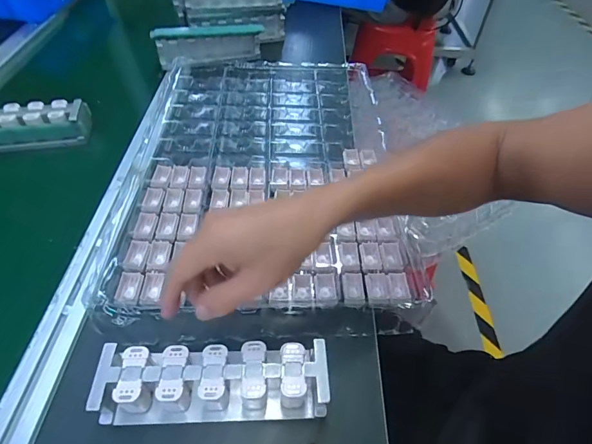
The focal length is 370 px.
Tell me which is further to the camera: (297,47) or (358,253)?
(297,47)

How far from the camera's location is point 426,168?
337mm

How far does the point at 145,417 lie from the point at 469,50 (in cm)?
245.4

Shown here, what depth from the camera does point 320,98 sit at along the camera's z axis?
0.635 m

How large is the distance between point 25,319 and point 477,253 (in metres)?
1.217

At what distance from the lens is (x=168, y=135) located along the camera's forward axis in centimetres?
57.6

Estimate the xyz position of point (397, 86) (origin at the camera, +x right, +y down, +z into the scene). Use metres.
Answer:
(0.279, -0.371, 1.021)

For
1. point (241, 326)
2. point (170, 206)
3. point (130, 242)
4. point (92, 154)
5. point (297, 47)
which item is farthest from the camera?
point (297, 47)

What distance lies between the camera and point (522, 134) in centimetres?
33.6

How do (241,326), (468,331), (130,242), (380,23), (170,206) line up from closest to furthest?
(241,326) < (130,242) < (170,206) < (468,331) < (380,23)

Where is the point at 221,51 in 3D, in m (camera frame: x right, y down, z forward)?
(-0.143, -0.328, 0.717)

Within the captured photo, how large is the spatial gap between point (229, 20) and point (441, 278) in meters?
1.014

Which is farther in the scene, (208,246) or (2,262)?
(2,262)

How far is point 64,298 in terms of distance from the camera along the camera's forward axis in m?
0.391

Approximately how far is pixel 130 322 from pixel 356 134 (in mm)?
396

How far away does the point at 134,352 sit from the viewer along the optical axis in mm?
312

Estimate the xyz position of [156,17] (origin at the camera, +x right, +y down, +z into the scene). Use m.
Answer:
(-0.545, -0.799, 1.452)

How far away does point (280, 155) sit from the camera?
54.8 cm

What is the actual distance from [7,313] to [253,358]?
37.2 centimetres

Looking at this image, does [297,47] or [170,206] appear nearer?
[170,206]

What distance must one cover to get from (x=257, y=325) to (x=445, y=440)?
0.214 m

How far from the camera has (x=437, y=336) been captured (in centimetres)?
122.1

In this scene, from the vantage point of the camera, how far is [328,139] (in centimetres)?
58.7
